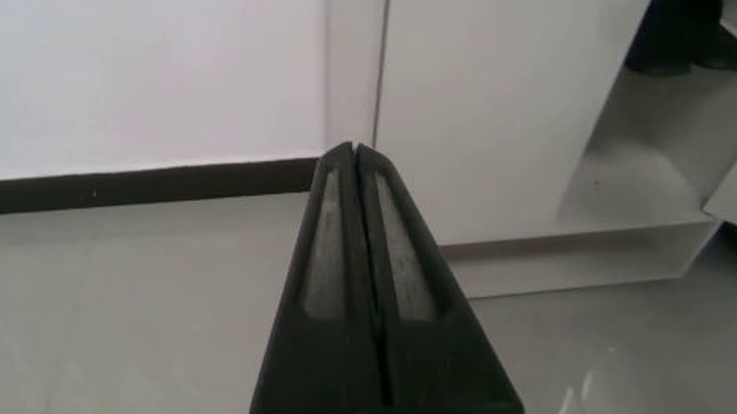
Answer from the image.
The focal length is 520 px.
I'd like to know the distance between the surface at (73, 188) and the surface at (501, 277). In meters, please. ~0.61 meters
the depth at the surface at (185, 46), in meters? It's about 0.60 meters away.
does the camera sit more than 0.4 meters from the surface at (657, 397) yep
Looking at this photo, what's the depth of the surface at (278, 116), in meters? I'd estimate 0.70 meters.
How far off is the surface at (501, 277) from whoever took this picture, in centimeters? It's roughly 72 centimeters from the lens.
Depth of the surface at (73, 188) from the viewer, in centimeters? It's about 69 centimeters away.
